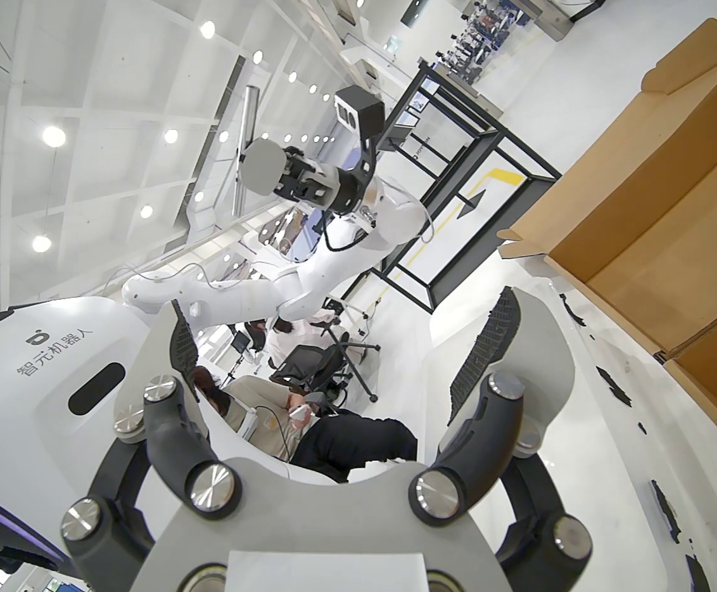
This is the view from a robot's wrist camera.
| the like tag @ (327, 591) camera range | 0.05 m |
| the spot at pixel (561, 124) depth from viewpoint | 2.35 m |
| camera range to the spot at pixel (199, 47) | 3.24 m |
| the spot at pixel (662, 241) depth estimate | 0.35 m |
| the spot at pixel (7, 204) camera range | 2.46 m |
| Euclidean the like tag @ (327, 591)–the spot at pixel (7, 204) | 4.15 m |
